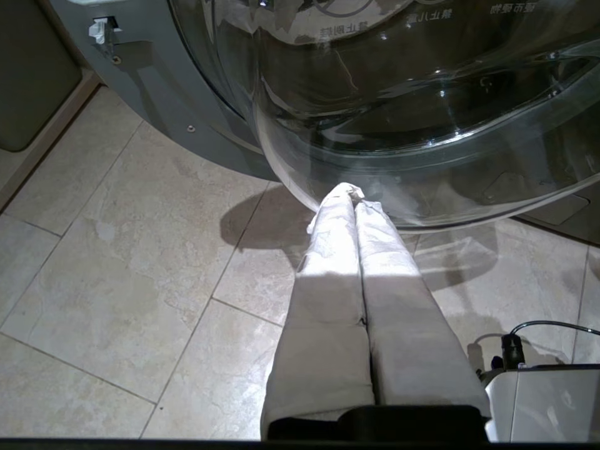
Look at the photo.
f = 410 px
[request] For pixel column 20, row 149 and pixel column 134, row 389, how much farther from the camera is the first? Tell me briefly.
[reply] The gap is 6.0 inches.
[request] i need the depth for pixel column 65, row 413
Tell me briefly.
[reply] It's roughly 27.4 inches from the lens.
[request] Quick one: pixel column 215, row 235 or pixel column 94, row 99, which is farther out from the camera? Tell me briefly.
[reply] Pixel column 94, row 99 is more distant.
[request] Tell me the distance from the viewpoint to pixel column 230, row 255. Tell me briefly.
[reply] Close to 31.5 inches.
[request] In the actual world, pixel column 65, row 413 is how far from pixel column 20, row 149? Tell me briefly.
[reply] They're about 21.0 inches apart.
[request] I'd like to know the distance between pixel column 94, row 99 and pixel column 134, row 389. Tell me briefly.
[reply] approx 26.0 inches
